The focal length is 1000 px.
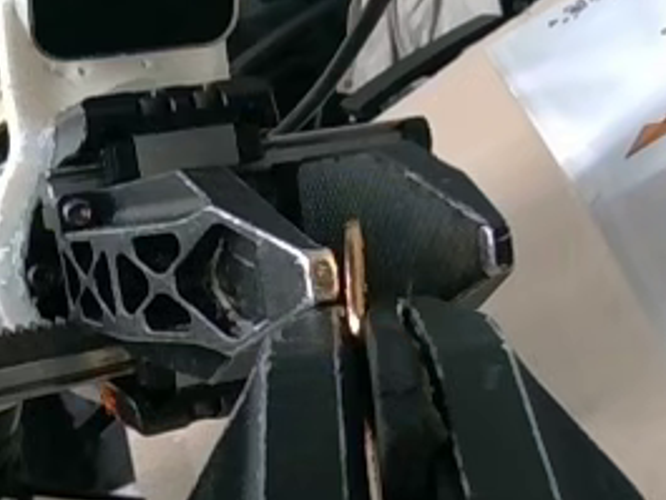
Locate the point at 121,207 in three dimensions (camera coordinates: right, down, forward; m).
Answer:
(-0.037, -0.008, 0.175)

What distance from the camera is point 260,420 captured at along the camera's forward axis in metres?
0.07

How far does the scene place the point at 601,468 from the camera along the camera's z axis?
6.9 cm

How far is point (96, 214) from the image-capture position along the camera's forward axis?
0.586ft

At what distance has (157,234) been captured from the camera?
158 mm

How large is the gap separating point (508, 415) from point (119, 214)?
11.6cm

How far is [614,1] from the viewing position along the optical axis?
316 millimetres

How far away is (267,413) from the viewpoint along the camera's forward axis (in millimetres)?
73

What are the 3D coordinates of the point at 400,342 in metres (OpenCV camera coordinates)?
(0.006, 0.008, 0.083)

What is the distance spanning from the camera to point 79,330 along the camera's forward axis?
0.18 metres

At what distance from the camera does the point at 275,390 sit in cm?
7.5

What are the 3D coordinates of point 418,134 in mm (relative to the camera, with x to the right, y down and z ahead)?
(18, -25, 217)

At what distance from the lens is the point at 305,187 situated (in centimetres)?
18.9

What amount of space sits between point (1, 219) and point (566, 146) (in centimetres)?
14.0
